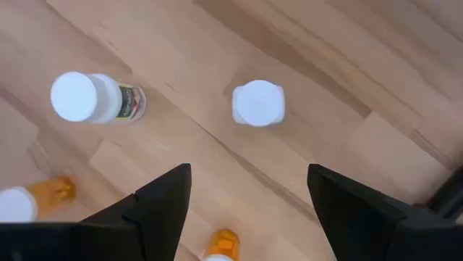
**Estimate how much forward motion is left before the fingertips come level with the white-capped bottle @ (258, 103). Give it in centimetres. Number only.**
10.0

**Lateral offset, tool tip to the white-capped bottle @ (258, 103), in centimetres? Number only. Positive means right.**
+1.4

